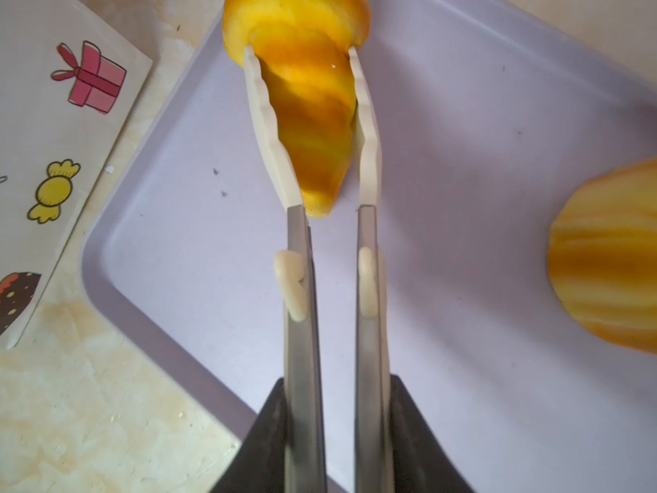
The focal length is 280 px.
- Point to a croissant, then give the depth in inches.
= (310, 128), 4.9 in
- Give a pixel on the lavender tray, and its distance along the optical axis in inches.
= (493, 170), 6.0 in
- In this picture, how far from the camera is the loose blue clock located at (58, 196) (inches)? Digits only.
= not in frame
